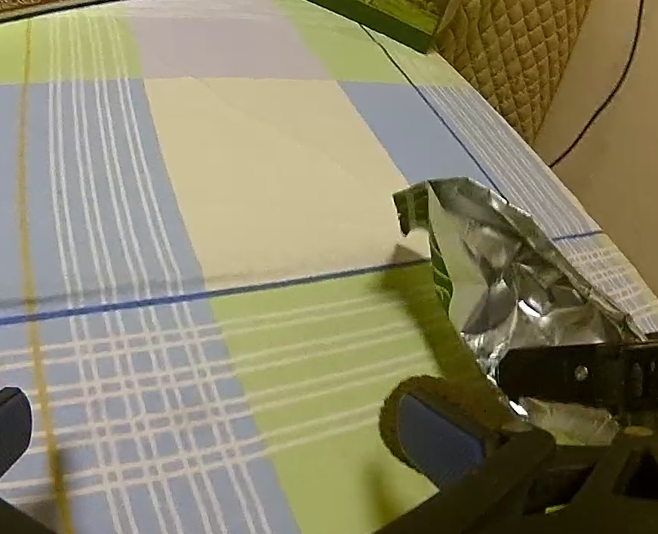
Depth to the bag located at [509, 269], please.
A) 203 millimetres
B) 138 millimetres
A)
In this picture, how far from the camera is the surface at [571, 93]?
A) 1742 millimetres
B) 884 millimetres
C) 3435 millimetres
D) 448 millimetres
B)
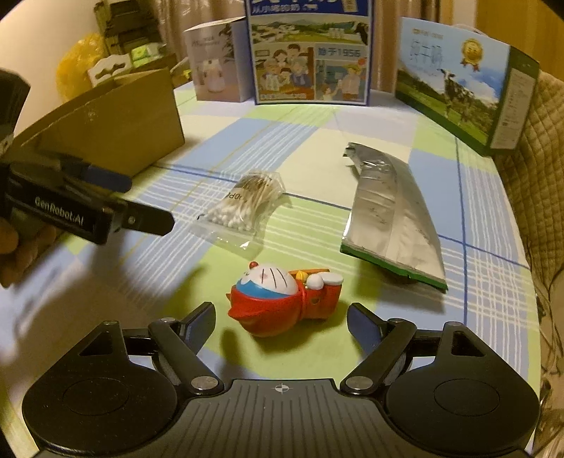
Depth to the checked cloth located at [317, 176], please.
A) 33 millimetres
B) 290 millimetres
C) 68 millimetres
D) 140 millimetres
B)
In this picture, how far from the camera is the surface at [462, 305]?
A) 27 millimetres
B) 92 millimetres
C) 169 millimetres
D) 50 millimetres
C)
